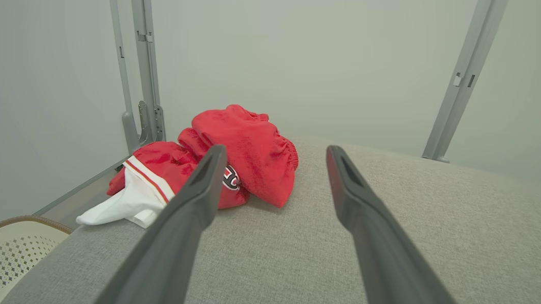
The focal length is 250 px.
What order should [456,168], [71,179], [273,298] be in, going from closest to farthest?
[273,298]
[456,168]
[71,179]

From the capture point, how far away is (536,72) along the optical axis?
625 millimetres

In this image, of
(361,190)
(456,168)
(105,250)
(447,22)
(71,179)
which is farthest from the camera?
(71,179)

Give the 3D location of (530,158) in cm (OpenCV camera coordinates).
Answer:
(77.6, 2.2, 71.6)

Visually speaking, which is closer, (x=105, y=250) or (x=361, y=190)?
(x=361, y=190)

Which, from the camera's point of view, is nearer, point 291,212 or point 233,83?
point 291,212

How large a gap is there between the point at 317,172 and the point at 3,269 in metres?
0.738

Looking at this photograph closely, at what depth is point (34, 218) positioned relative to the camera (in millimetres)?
544

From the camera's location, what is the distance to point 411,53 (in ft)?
2.240

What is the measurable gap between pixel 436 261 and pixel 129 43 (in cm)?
96.9

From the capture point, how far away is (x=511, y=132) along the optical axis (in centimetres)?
70.3

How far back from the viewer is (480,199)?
373 mm

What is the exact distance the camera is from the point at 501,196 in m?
0.386

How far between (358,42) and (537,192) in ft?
1.735

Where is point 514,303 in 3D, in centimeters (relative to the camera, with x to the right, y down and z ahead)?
(23.5, 14.7, 23.3)

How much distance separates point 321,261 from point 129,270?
24.0 centimetres

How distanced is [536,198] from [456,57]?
1.427 ft

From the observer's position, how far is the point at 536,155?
0.708m

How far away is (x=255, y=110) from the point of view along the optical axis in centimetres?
88.4

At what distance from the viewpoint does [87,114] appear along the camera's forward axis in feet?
2.380

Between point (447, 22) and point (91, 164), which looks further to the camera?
point (91, 164)

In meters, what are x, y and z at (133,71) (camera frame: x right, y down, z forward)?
(-0.484, -0.285, 0.857)

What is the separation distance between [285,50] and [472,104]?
573 mm
